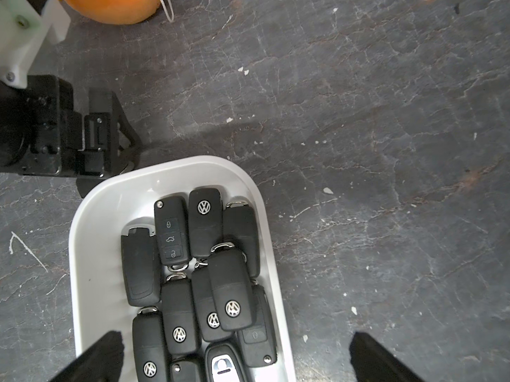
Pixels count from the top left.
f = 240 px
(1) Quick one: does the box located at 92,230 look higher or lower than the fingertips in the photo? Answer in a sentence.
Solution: In the photo, the box located at 92,230 appears higher than the fingertips.
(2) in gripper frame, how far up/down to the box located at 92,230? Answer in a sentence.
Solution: Move 2.3 cm down.
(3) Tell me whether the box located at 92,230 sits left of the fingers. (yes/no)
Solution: Yes.
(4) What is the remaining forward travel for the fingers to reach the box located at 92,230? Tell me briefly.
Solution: Around 11.6 cm forward.
